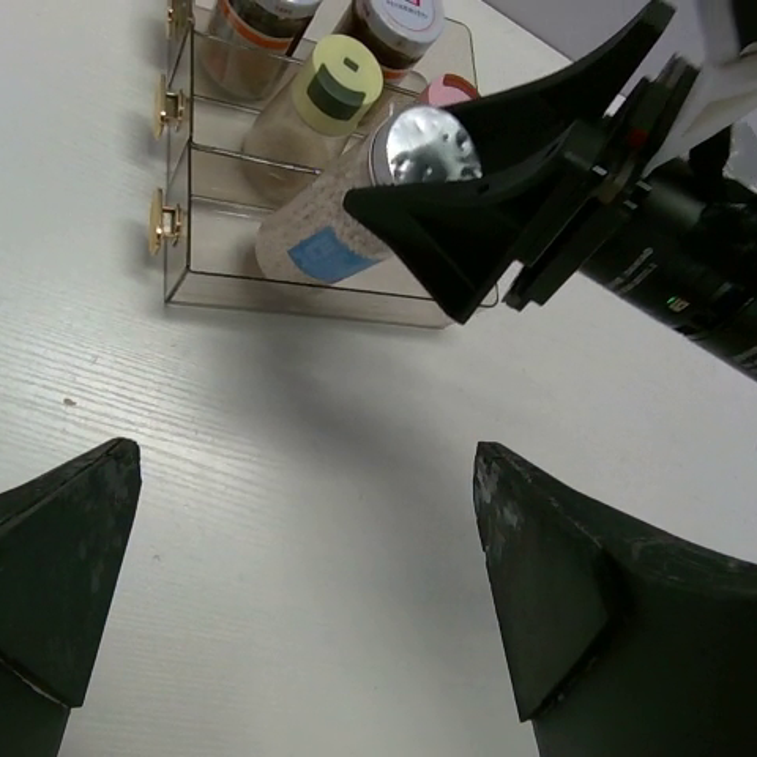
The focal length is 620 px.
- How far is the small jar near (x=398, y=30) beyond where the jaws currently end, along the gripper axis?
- Approximately 351 millimetres.
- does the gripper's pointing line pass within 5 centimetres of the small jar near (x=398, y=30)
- No.
